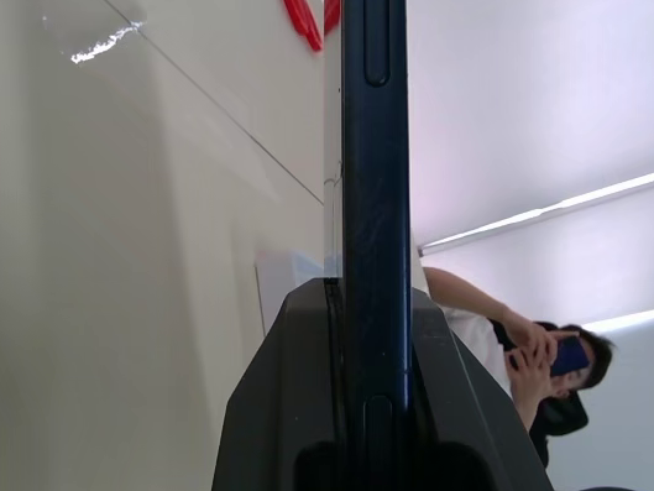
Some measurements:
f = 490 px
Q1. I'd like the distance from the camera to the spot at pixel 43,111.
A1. Depth: 16.1 cm.

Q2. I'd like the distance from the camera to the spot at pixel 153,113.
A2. Depth: 22.4 cm.

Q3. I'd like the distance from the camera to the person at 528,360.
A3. Depth: 91.9 cm.

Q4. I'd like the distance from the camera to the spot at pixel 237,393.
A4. Depth: 6.5 cm.

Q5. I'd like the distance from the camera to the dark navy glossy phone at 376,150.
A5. Depth: 6.4 cm.

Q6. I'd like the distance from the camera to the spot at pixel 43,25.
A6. Depth: 17.4 cm.

